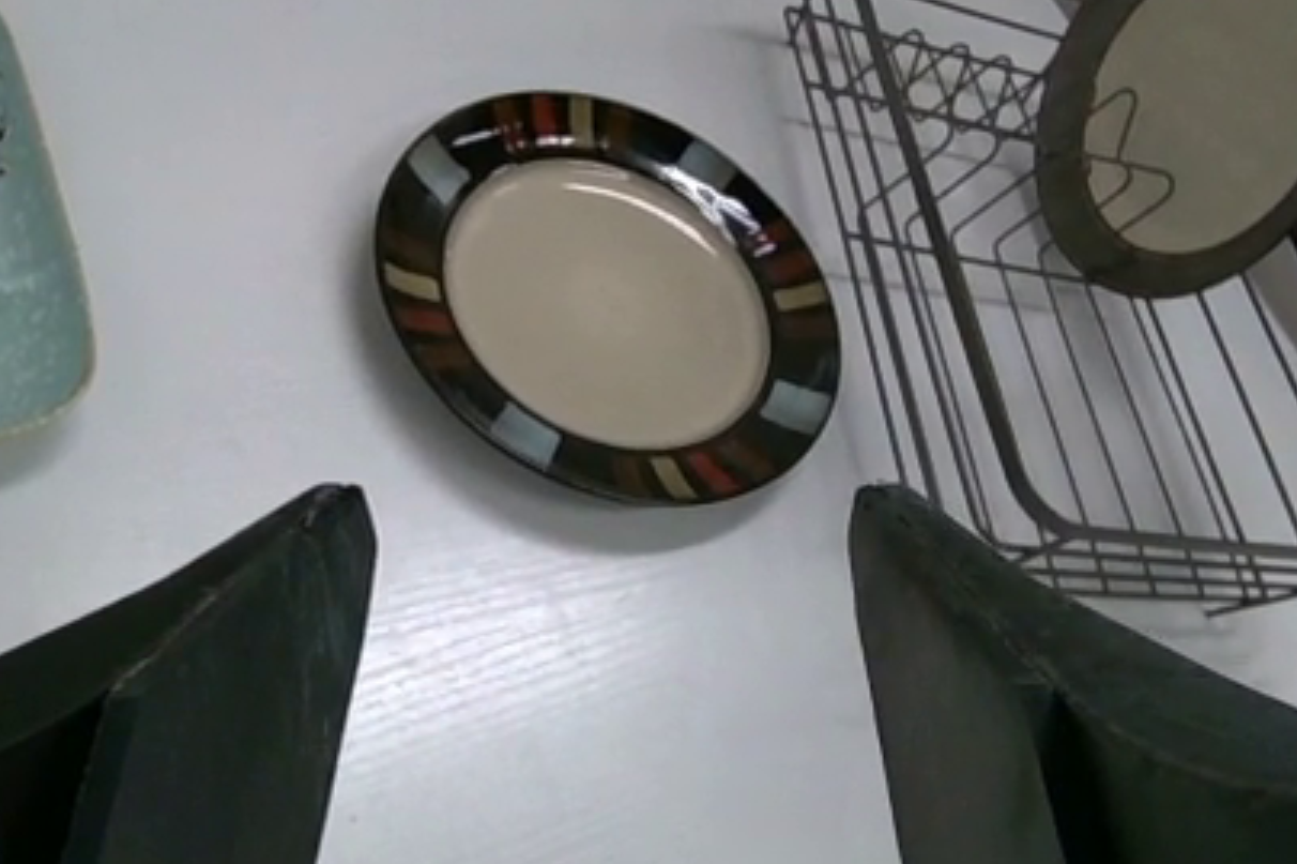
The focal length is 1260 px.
from the camera's view, the rack seen at (x=1141, y=448) is, relative to the plate seen at (x=605, y=300), on the right.
In image terms, the vertical direction the plate seen at (x=605, y=300) must move to reach the rack seen at (x=1141, y=448) is down.
